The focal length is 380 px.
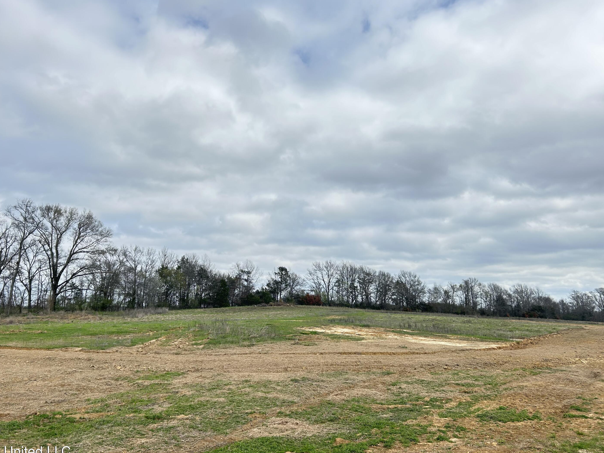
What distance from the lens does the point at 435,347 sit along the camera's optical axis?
77.6ft

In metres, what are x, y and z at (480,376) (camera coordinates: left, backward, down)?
(-7.01, -14.90, 5.93)

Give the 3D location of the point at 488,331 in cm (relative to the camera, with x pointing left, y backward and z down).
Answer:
(-1725, -3524, 980)

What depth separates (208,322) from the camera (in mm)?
32857

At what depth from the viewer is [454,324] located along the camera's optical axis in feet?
139

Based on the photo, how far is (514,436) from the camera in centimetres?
827

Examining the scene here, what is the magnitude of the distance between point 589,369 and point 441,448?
13791 millimetres

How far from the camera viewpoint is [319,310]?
2494 inches

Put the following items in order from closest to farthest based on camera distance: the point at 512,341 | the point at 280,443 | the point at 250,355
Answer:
the point at 280,443 → the point at 250,355 → the point at 512,341

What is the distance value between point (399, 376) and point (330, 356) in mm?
5166

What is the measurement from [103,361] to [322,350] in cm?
1089

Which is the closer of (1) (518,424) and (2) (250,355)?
(1) (518,424)

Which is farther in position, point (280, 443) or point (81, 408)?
point (81, 408)

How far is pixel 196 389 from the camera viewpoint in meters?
12.1

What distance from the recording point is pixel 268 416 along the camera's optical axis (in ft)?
31.3

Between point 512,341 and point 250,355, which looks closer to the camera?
point 250,355

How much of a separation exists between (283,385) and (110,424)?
5.62 metres

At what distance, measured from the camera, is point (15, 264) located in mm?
56354

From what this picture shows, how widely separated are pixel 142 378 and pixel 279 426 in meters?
7.13

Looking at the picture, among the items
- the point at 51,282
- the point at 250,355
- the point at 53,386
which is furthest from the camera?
the point at 51,282

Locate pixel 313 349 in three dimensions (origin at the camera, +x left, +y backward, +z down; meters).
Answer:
(-0.67, -21.33, 7.01)

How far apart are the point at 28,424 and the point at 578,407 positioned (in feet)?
46.4

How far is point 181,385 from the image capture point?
1254cm
